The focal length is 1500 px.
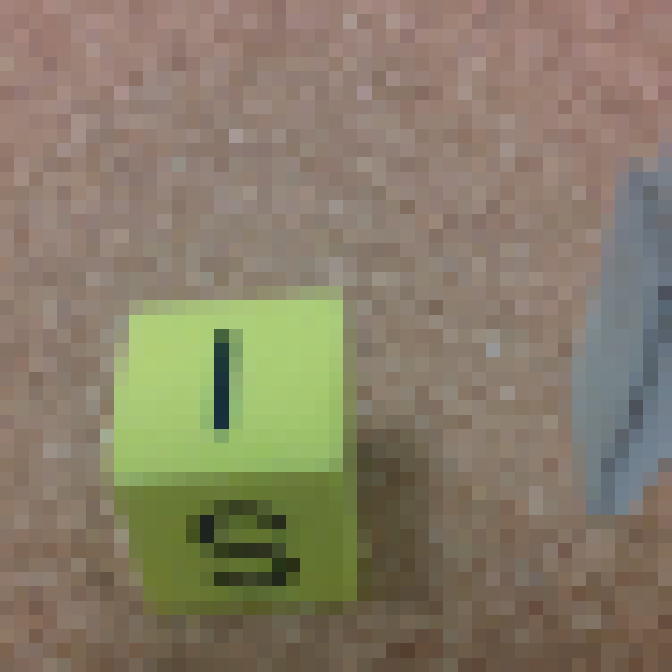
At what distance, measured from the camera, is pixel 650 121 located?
0.986 ft

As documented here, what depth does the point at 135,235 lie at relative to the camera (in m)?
0.293

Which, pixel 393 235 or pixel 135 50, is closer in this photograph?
pixel 393 235

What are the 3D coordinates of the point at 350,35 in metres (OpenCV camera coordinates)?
(0.003, -0.065, 0.329)

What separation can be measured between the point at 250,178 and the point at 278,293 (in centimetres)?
3.2

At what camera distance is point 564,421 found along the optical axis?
253 mm

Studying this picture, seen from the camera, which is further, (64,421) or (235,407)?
(64,421)

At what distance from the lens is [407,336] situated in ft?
0.883

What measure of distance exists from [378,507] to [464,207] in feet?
0.234

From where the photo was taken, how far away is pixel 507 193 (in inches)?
11.46

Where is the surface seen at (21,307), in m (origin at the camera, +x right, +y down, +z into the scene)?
(-0.059, -0.005, 0.281)

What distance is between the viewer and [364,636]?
0.228 metres

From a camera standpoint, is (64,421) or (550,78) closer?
(64,421)

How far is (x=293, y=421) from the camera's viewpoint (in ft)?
0.701

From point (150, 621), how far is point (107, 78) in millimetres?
139

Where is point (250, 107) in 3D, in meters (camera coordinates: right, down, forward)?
(-0.018, -0.048, 0.316)

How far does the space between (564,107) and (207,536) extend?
13.2 cm

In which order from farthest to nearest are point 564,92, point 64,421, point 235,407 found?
point 564,92 → point 64,421 → point 235,407

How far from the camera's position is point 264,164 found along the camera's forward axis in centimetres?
30.4

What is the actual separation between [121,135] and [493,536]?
126 millimetres

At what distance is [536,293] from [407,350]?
0.026 m

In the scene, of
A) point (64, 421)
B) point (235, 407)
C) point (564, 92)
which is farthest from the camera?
point (564, 92)

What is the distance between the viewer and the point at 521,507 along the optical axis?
0.242 metres
